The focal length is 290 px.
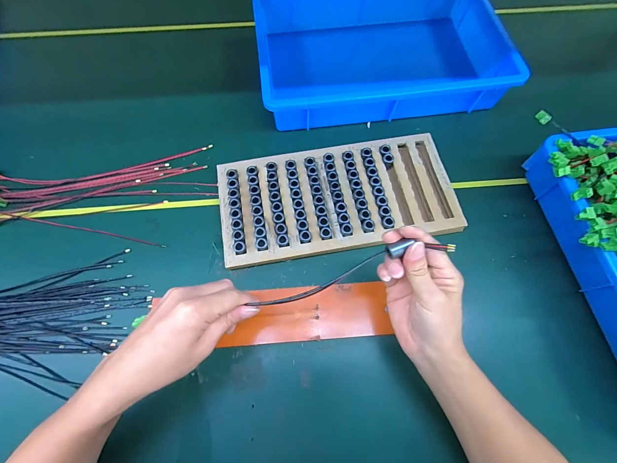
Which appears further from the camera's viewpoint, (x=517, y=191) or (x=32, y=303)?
(x=517, y=191)

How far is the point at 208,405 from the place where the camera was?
1.191ft

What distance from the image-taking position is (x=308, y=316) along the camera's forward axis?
1.285 feet

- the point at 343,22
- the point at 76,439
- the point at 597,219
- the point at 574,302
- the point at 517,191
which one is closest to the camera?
the point at 76,439

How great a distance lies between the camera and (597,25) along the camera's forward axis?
617mm

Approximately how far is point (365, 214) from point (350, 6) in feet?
1.50

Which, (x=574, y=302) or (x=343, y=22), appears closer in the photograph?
(x=574, y=302)

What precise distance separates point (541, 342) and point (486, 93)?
39.0 centimetres

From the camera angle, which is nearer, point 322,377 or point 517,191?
point 322,377

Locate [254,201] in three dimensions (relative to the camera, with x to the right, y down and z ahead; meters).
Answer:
(-0.082, -0.045, 0.435)

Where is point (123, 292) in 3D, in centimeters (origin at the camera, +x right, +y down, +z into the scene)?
(-26.6, 8.8, 41.2)

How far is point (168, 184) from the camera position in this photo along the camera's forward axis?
0.48 m

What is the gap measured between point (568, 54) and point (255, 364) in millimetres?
832

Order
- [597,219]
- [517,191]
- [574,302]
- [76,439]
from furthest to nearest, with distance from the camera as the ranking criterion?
[517,191] → [574,302] → [597,219] → [76,439]

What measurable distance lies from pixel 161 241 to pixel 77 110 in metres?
0.32

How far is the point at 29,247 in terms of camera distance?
17.44 inches

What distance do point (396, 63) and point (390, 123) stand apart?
160 millimetres

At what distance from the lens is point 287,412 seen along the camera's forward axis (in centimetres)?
36.2

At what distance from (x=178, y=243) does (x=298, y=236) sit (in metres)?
0.19

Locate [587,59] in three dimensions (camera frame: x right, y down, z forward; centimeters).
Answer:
(55.3, -34.0, 57.1)

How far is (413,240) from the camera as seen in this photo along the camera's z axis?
298 millimetres

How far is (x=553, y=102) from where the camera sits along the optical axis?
1.639ft

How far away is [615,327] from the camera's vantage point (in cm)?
35.6
